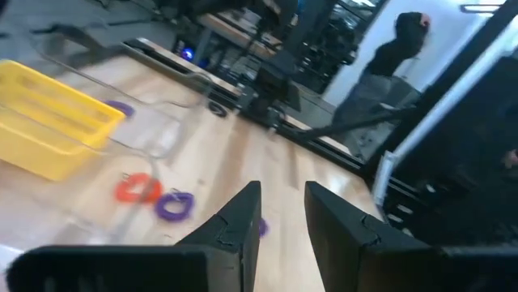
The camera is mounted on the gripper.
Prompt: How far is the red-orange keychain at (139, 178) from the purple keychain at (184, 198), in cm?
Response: 6.4 cm

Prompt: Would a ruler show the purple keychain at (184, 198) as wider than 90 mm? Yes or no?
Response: no

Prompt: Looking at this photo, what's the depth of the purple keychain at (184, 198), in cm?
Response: 36.2 cm

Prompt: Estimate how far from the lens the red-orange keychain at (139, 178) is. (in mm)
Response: 351 mm

